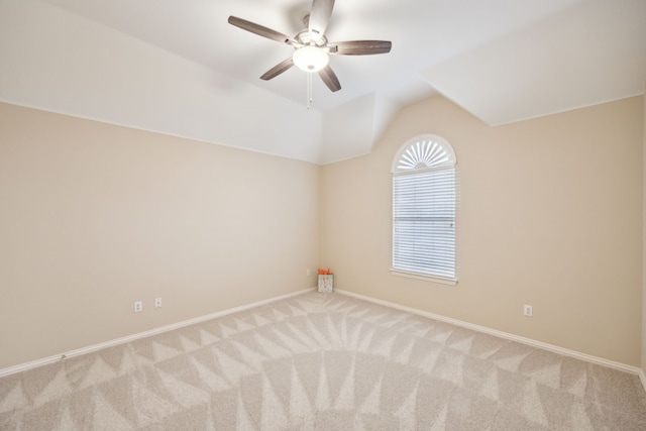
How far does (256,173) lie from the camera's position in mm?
4121

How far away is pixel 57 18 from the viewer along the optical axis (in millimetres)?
2037

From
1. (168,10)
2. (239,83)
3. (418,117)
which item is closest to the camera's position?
(168,10)

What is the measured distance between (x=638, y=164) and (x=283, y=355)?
3675 mm

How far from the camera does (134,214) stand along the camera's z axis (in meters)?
3.01

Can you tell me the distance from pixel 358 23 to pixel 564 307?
3.34 meters

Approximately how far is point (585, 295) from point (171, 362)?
4.02 meters

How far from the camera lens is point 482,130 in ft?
10.3

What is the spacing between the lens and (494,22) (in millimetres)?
2156

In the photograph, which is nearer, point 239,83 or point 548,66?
point 548,66

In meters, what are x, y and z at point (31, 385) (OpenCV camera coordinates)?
(-2.40, 1.40, 2.14)

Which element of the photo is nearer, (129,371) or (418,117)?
(129,371)

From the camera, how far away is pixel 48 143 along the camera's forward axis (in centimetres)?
251

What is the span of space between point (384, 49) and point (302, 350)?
9.34 ft

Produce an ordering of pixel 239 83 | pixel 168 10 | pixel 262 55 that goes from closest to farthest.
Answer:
1. pixel 168 10
2. pixel 262 55
3. pixel 239 83

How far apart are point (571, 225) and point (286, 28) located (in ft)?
10.9

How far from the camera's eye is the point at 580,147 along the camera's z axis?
2541 mm

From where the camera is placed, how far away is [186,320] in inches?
133

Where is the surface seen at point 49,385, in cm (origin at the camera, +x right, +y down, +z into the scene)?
(-225, 140, 215)

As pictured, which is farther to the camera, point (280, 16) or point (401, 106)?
point (401, 106)

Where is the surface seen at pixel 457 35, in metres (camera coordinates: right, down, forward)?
(1.20, -1.61, 2.33)

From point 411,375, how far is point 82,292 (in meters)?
3.32

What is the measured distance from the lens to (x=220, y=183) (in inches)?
146
